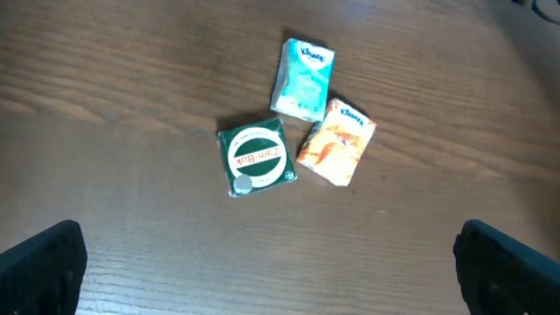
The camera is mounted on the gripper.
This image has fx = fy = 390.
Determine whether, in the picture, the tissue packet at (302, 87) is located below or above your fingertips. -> In the picture, the tissue packet at (302, 87) is above the fingertips.
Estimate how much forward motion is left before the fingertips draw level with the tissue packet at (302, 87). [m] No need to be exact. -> 0.27 metres from the fingertips.
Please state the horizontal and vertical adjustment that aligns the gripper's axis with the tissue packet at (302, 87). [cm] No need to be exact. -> You'd move 3 centimetres right and 7 centimetres down.
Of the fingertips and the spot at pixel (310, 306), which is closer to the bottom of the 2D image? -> The spot at pixel (310, 306) is closer to the bottom edge than the fingertips.
